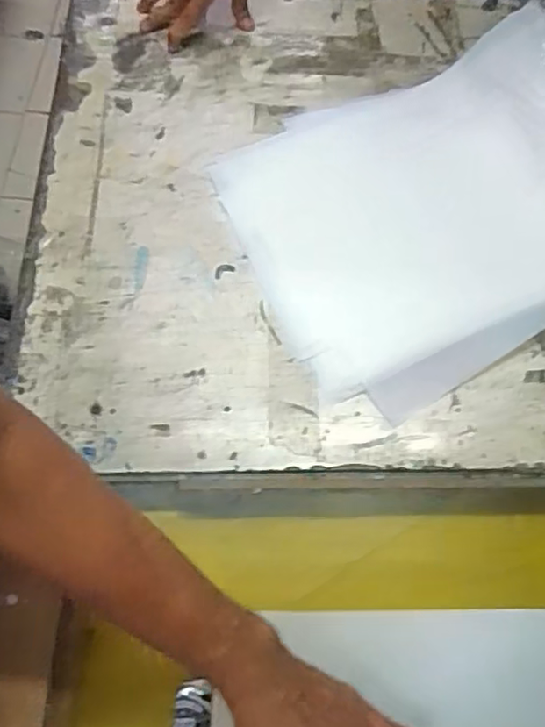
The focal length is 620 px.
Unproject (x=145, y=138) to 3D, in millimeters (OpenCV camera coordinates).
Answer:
(-140, -249, 711)

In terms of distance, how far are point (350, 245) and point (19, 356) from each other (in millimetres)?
338

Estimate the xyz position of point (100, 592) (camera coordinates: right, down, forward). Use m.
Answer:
(-0.105, 0.141, 0.385)

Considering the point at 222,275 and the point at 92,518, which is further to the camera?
the point at 222,275

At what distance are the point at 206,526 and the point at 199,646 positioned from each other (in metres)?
0.179

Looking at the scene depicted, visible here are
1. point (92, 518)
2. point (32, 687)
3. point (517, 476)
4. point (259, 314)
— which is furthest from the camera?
point (259, 314)

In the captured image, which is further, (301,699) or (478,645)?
(478,645)

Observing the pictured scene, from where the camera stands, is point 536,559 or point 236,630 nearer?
point 236,630

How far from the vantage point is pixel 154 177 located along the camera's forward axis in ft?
2.258

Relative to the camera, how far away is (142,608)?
38.8 centimetres

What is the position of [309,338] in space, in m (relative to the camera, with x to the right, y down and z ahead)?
(0.037, -0.024, 0.605)

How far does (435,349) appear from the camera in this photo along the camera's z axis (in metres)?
0.595

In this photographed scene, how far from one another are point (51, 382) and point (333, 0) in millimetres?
596

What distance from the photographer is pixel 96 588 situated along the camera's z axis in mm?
384

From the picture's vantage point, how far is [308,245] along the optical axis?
0.650 meters

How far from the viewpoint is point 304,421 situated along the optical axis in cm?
57.1

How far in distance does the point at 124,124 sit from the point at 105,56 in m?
0.096

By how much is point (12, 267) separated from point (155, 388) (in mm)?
1108

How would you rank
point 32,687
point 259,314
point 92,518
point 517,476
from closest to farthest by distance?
point 92,518 → point 32,687 → point 517,476 → point 259,314

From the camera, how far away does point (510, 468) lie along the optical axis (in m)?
0.549

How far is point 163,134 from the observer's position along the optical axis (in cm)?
70.9

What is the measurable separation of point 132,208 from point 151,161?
0.211ft

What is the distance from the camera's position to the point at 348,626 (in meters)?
0.498
